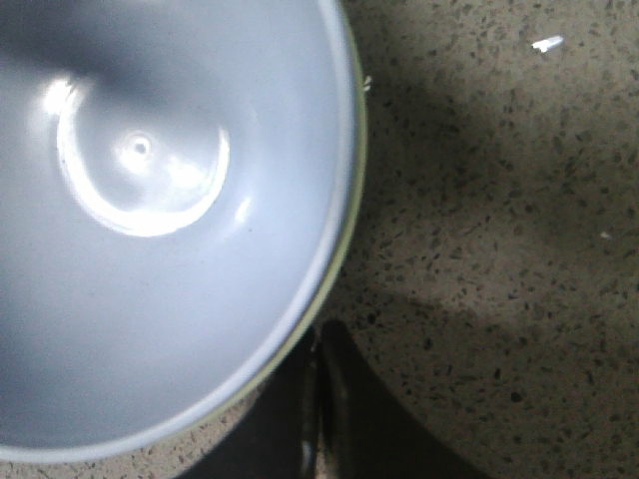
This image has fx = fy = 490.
* **point-to-point distance pixel column 94, row 26–pixel column 92, row 126 (centimeters):** 3.0
* **pixel column 218, row 134 z-depth (centimeters):** 15.1
* **depth gap pixel column 461, row 214 vs pixel column 253, row 338 (centimeters):** 2.7
* **line length pixel column 429, row 396 to pixel column 461, row 214 (centimeters):** 5.3
* **camera depth of pixel column 92, row 126 (centimeters):** 15.6
* **lens-to-pixel column 591, row 454 distance (centimeters):** 13.1
* **sensor-to-pixel column 94, row 26 distance (centimeters):** 14.3
